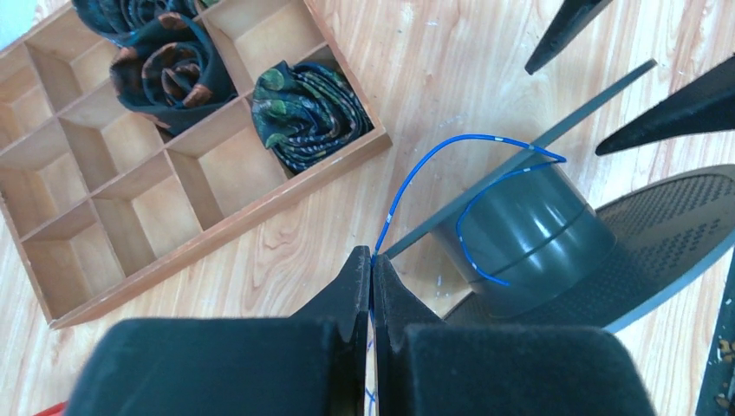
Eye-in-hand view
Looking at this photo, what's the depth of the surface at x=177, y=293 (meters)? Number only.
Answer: 0.365
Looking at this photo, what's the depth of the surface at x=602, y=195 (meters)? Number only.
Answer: 0.305
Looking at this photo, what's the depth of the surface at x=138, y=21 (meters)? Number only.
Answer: 0.341
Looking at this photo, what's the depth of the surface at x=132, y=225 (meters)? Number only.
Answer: 0.360
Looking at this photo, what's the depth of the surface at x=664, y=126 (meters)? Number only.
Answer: 0.125
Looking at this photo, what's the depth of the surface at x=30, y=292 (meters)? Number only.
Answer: 0.394
